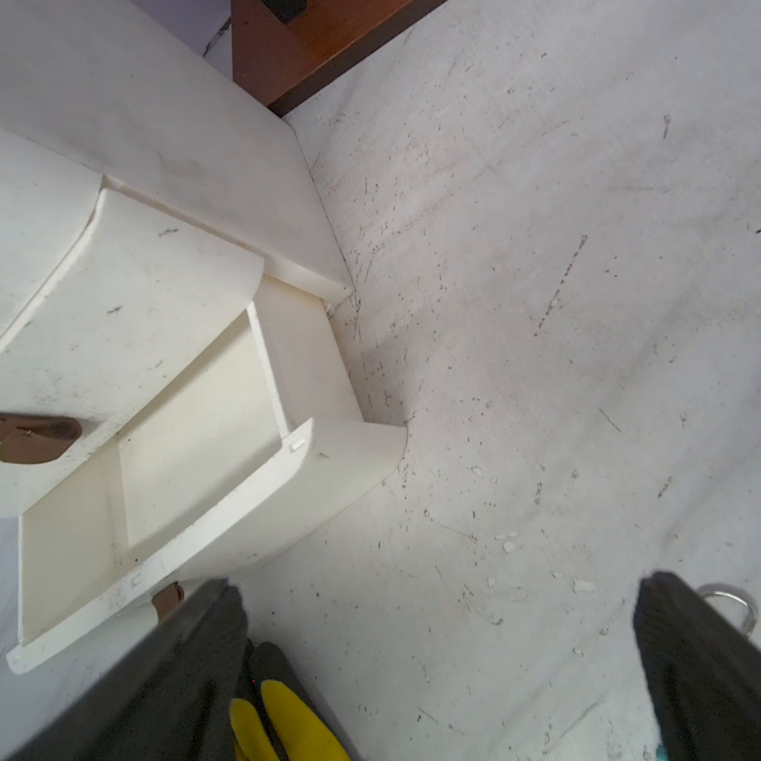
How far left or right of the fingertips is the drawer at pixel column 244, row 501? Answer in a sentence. To be in line with the drawer at pixel column 244, row 501, the fingertips should slide 88mm to the left.
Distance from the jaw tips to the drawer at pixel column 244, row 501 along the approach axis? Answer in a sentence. The remaining forward travel before the fingers are even with the drawer at pixel column 244, row 501 is 98mm.
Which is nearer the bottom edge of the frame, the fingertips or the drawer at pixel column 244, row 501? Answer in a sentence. The fingertips are closer to the bottom edge than the drawer at pixel column 244, row 501.
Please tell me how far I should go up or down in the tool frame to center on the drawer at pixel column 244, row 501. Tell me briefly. Shift 74mm down.
